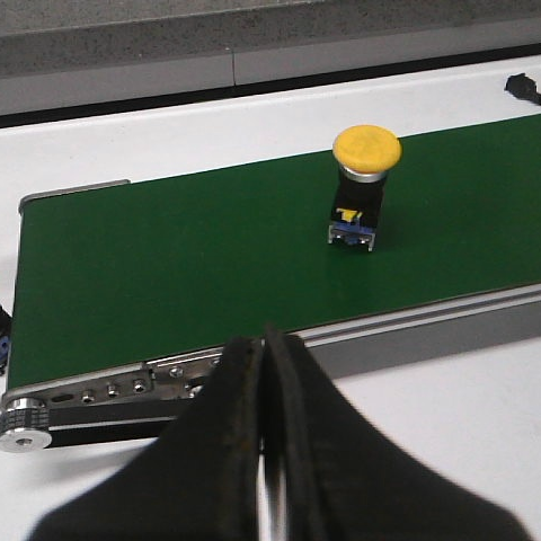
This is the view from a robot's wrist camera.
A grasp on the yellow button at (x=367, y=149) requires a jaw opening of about 1.4 inches.
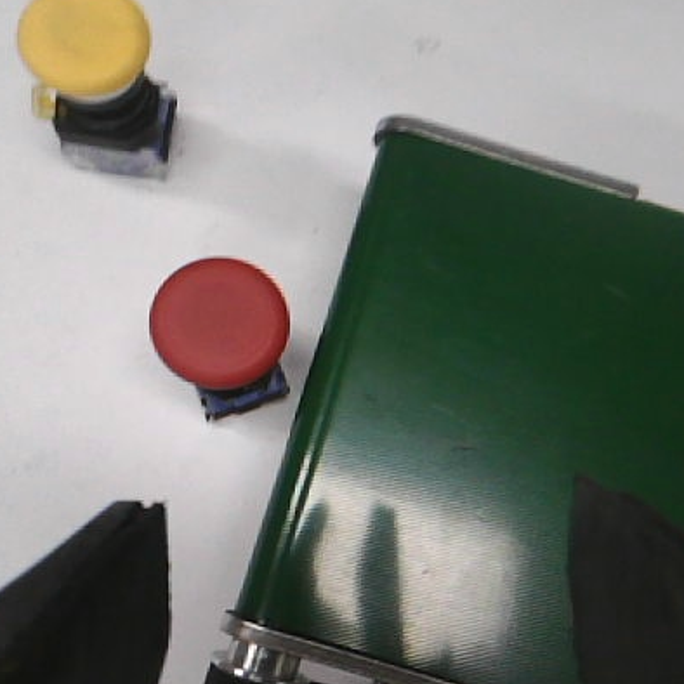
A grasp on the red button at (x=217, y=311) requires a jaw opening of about 1.5 inches.
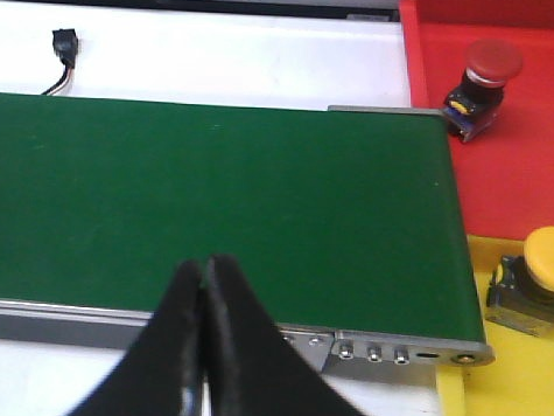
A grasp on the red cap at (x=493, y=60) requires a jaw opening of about 1.4 inches.
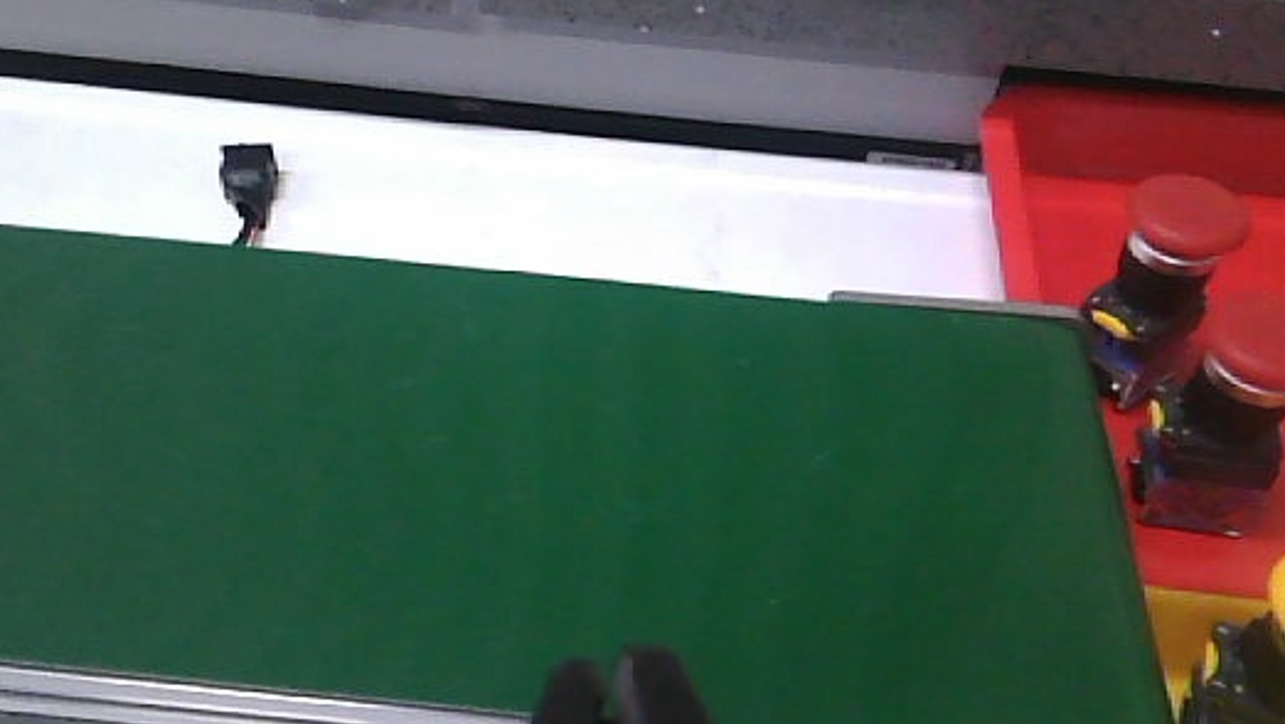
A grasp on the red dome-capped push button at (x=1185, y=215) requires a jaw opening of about 1.4 inches.
